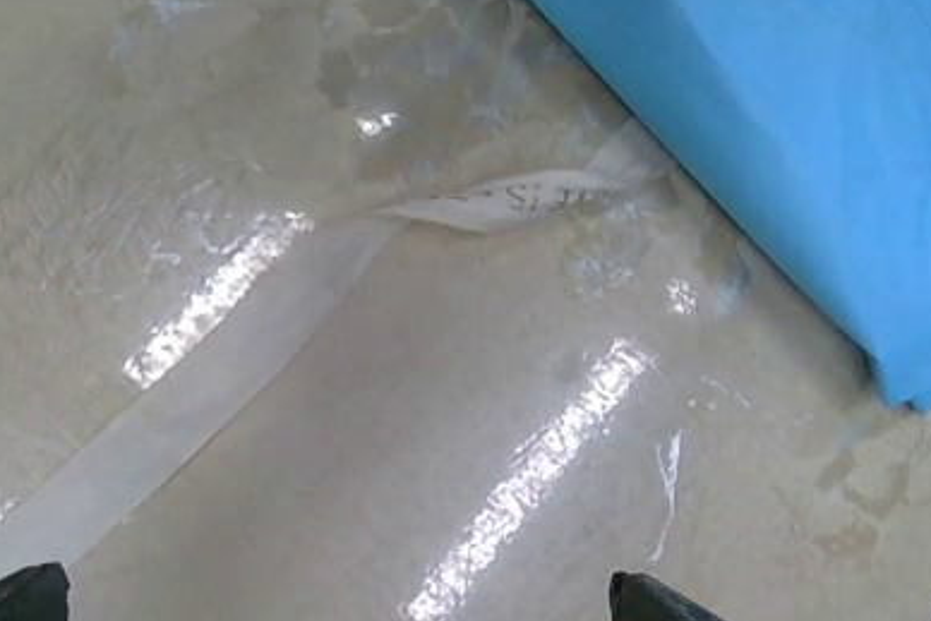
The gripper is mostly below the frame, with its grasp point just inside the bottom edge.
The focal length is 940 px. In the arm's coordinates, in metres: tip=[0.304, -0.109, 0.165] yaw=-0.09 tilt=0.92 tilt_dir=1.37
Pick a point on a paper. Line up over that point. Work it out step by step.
Paper: at (807, 20)
Where the gripper would land: (282, 544)
Gap right in the picture ≈ 0.157 m
Gap up in the picture ≈ 0.164 m
Picture right, in the arm's axes = (cos(yaw), sin(yaw)) = (cos(-0.09), sin(-0.09)) = (0.996, -0.090)
Picture up, in the arm's axes = (-sin(yaw), cos(yaw)) = (0.090, 0.996)
Move = gap right × picture right + gap up × picture up = 0.157 × (0.996, -0.090) + 0.164 × (0.090, 0.996) = (0.171, 0.149) m
Goal = tip + move = (0.304, -0.109) + (0.171, 0.149) = (0.475, 0.040) m
Distance to move = √(0.171² + 0.149²) = 0.227 m
Lined up before the move (within 0.02 m)? 0.227 ≥ 0.02, so no
